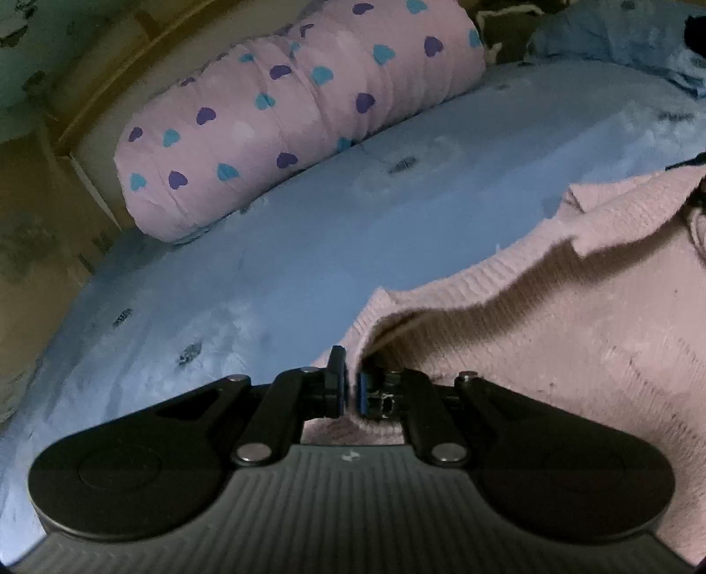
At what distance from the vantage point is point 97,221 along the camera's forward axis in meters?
1.072

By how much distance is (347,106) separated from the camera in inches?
21.70

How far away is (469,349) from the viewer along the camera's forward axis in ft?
0.430

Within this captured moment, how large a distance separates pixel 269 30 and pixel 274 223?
89.5cm

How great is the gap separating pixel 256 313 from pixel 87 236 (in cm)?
122.2

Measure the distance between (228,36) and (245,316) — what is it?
110.9 cm

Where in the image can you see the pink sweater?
[551, 335]

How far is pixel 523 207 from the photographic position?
0.748 ft

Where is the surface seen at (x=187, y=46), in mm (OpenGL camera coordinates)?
(-602, 837, -864)

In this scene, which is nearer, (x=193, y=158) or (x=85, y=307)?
(x=193, y=158)

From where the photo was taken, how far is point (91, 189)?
1.063 m

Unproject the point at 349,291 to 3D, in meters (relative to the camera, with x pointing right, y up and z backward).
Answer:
(-0.004, -0.011, -0.257)

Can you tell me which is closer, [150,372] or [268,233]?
[150,372]

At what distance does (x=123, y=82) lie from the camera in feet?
2.759

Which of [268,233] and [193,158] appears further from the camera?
[193,158]

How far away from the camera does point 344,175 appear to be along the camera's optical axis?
1.684 ft

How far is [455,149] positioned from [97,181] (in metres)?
1.441

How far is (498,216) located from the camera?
0.236m
